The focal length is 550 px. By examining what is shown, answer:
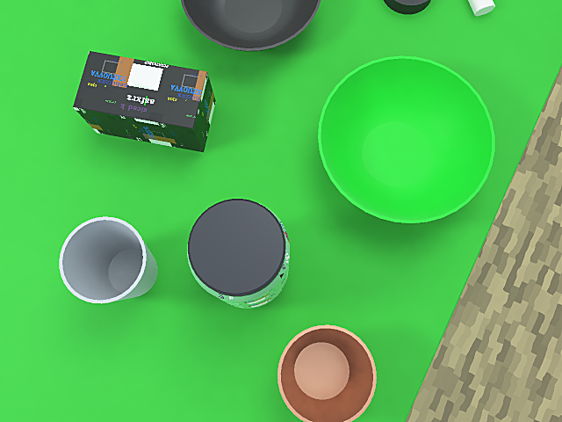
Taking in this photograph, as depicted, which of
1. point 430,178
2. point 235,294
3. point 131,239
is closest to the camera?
point 235,294

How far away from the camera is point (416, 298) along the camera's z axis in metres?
0.596

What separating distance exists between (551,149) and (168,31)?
1323 mm

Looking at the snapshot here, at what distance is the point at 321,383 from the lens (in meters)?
0.574

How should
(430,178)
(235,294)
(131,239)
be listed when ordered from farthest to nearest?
(430,178), (131,239), (235,294)

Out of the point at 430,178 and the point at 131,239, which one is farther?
the point at 430,178

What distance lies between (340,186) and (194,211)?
168 millimetres

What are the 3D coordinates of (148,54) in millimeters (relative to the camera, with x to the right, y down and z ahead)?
(-158, -186, 661)

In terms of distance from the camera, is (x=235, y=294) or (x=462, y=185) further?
(x=462, y=185)

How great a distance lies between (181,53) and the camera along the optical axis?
0.662 m

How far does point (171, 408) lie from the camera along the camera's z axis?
1.881ft

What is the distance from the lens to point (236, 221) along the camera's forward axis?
1.514 ft

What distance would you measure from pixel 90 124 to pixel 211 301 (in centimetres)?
23.6

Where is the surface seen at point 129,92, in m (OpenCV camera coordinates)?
(-0.156, -0.122, 0.569)

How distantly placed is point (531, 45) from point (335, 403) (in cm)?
47.4

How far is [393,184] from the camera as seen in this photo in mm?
620

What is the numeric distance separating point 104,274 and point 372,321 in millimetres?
291

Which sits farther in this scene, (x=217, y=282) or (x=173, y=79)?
(x=173, y=79)

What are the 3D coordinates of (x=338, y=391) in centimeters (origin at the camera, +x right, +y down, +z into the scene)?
(6.0, 18.7, 57.2)

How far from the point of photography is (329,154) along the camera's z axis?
0.594 meters

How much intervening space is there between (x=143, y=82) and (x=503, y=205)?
4.192ft

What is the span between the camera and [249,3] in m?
0.671

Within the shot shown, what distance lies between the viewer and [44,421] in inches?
22.49
